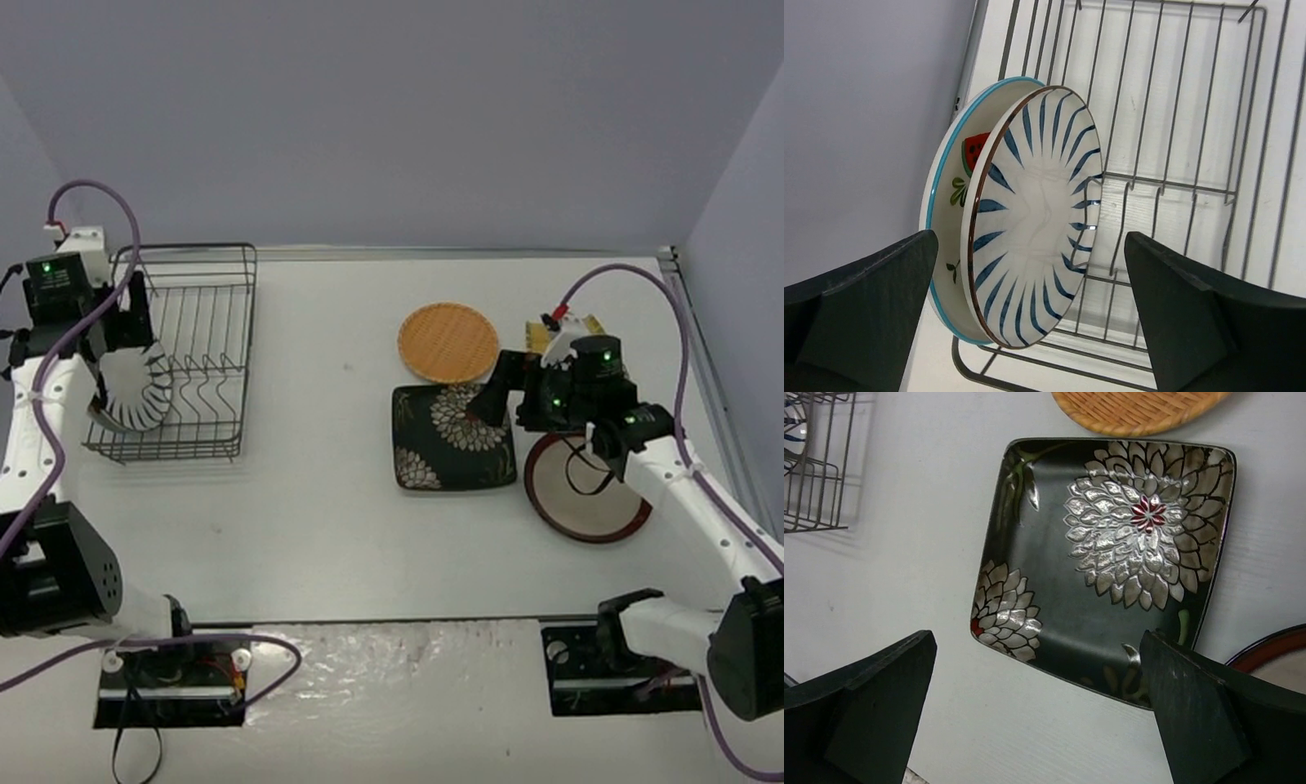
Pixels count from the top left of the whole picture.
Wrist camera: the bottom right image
| sideways move to the red-rimmed plate near (1287, 644) | 158 mm to the right |
| the red-rimmed plate near (1287, 644) approach depth from the gripper tips | 35 mm |
| claw tip to the dark patterned square plate near (1109, 564) distance | 156 mm |
